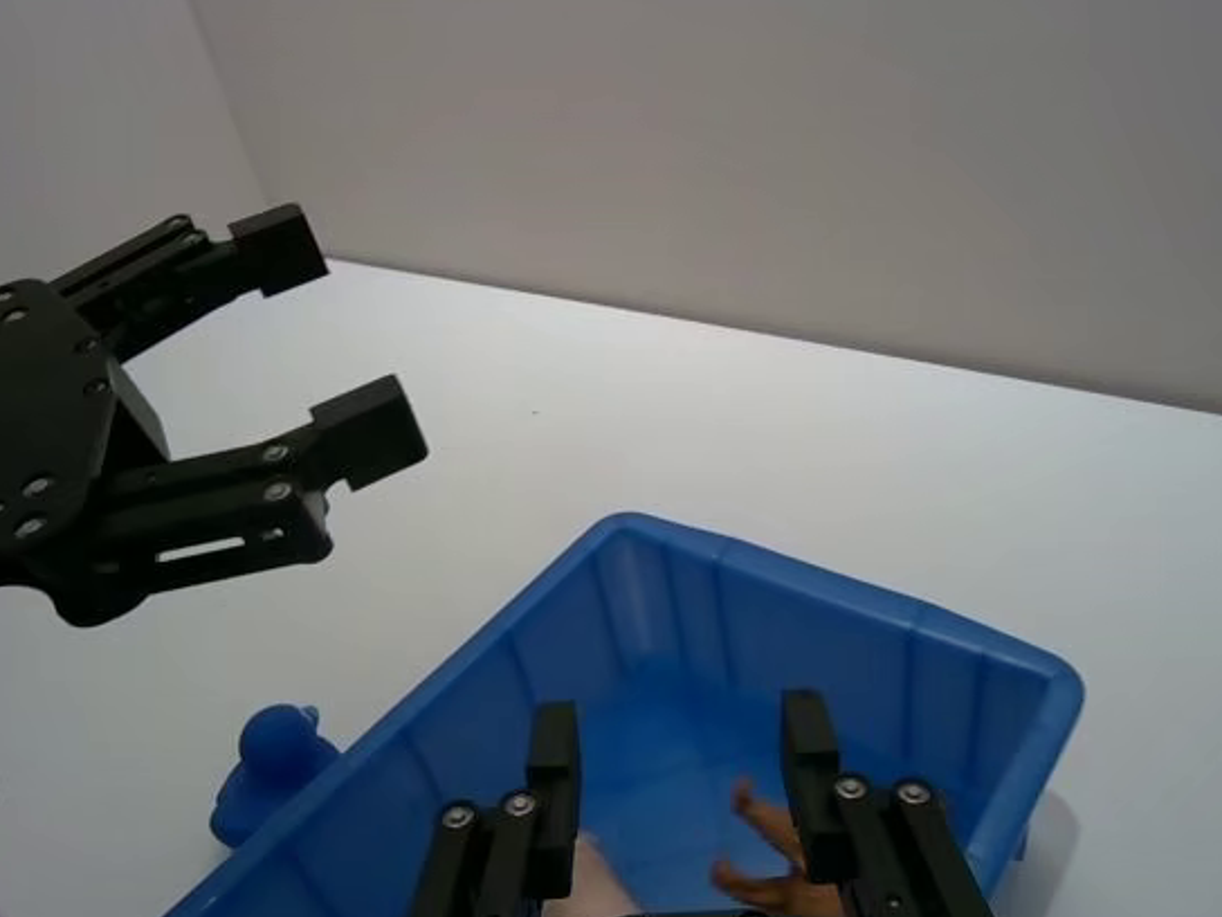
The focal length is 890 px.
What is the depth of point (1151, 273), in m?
0.445
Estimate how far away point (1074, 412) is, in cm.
48.1
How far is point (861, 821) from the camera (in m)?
0.142
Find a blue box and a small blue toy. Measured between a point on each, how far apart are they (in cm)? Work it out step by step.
Blue box: pixel (675, 630), depth ≈ 36.0 cm
Small blue toy: pixel (281, 747), depth ≈ 32.2 cm
Difference in the image plane ≈ 14.9 cm
Depth difference = 36.0 - 32.2 = 3.8 cm
Straight-line distance = √(difference in the image plane² + depth difference²) = √(14.9² + 3.8²) = 15.4 cm
